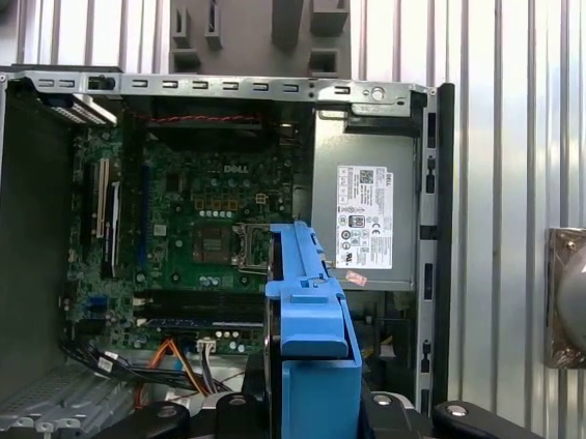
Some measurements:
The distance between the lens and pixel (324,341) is 10.5 centimetres.
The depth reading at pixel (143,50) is 46.8 centimetres.
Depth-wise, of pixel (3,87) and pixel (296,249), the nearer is pixel (296,249).
